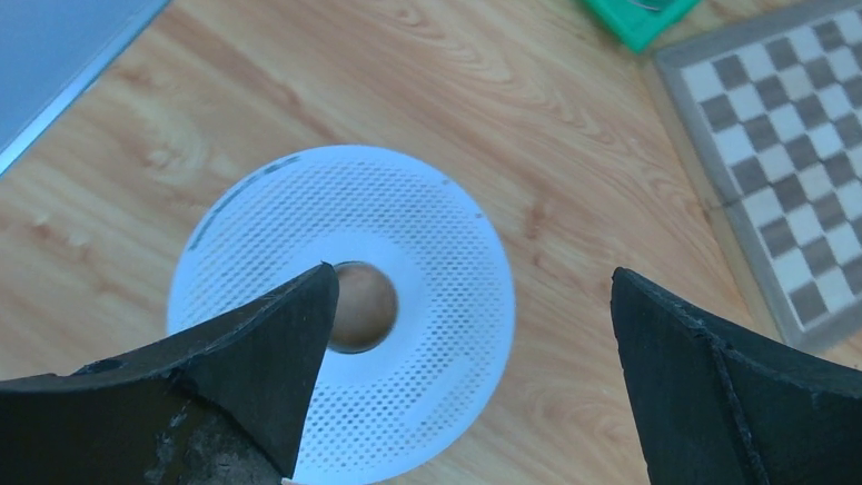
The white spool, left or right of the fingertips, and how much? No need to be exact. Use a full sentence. The lateral move that lines the hand up with the white spool is 8 cm left.
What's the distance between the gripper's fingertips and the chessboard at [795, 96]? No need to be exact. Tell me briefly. Straight-line range from the fingertips to the chessboard: 43 cm.
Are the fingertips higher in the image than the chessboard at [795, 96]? No.
